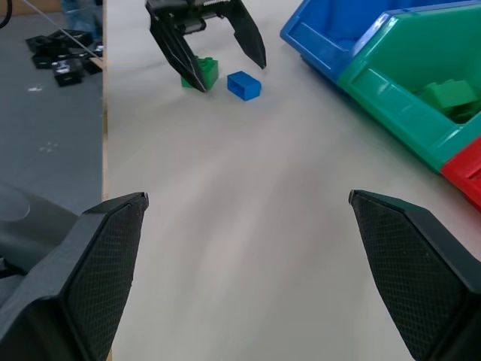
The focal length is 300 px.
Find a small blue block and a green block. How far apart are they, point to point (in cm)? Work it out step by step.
Small blue block: pixel (246, 86), depth ≈ 27.6 cm
Green block: pixel (209, 65), depth ≈ 29.2 cm
Difference in the image plane ≈ 4.4 cm
Depth difference = 29.2 - 27.6 = 1.6 cm
Straight-line distance = √(difference in the image plane² + depth difference²) = √(4.4² + 1.6²) = 4.7 cm
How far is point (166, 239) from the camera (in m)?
0.174
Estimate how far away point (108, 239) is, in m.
0.070
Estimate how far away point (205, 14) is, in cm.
28.4
